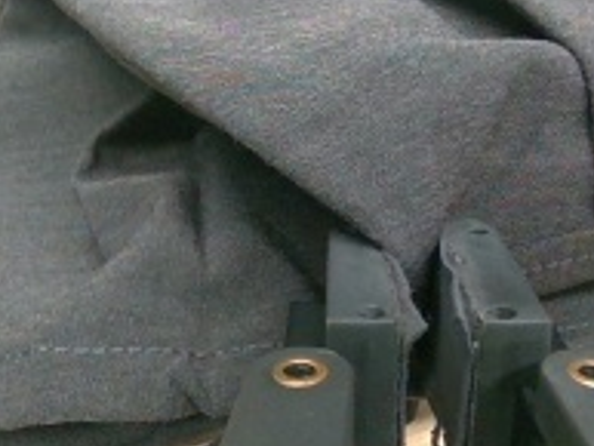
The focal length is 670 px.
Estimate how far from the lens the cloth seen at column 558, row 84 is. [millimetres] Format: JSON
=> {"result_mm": 119}
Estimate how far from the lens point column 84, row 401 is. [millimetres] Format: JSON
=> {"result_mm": 106}
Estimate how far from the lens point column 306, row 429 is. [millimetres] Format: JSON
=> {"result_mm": 63}
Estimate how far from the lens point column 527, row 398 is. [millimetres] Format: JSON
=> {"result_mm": 76}
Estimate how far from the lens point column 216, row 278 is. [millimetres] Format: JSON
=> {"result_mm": 120}
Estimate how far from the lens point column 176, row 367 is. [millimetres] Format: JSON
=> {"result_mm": 111}
